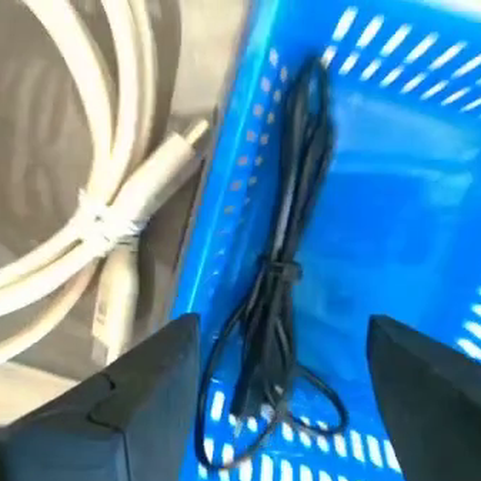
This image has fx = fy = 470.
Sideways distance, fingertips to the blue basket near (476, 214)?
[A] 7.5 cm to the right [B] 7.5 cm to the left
A
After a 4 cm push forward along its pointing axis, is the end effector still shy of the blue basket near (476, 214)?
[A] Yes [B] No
A
